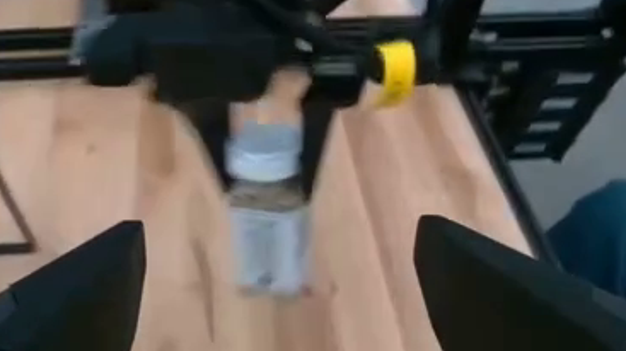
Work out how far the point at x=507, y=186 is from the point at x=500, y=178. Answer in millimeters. About 12mm.
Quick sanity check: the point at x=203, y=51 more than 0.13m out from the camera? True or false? True
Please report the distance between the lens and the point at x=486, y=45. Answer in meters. About 0.728m from the camera.
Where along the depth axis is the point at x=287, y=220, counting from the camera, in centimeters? Roughly 31.9cm from the viewpoint.
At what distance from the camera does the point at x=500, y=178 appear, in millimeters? Estimated at 601mm.
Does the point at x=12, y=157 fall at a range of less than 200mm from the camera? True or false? False
